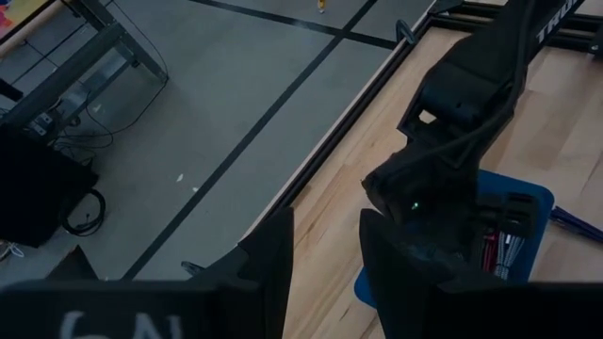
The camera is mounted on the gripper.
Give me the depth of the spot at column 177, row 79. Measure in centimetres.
266.8 centimetres
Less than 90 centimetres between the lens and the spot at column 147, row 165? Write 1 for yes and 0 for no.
0
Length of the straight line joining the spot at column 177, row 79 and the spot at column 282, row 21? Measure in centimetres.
104.0 centimetres
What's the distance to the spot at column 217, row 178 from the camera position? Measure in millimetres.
1922 millimetres
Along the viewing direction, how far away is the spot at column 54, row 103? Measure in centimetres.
230.3 centimetres
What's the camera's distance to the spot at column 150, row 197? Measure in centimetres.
204.6 centimetres
